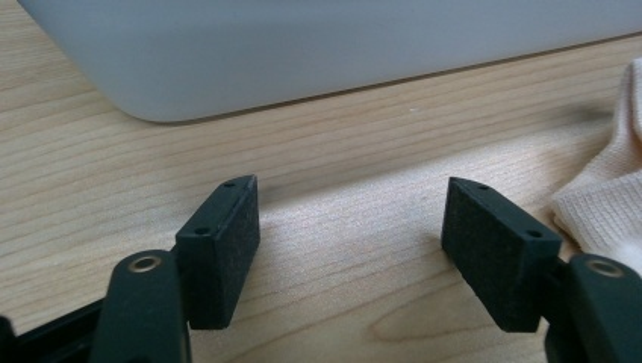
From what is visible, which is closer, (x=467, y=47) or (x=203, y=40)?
(x=203, y=40)

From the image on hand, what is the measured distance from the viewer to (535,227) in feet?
0.22

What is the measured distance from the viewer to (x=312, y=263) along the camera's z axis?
0.340 ft

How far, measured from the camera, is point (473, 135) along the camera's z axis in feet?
0.43

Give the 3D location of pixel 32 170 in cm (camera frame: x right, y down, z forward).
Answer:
(-10.6, -0.4, 12.0)

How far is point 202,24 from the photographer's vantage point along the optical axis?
92 millimetres

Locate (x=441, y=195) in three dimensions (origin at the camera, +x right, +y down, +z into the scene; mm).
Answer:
(42, 5, 116)

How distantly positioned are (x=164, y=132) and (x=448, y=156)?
111 mm

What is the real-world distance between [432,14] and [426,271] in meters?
0.09

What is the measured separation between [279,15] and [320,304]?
8.7cm

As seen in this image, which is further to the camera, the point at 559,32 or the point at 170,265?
the point at 559,32

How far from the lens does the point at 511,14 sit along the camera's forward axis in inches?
4.84

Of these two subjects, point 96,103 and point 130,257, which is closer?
point 130,257

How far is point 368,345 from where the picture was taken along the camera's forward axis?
3.64 inches

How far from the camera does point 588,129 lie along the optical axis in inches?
5.18

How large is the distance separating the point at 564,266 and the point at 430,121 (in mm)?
80

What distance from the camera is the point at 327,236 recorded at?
0.355 ft
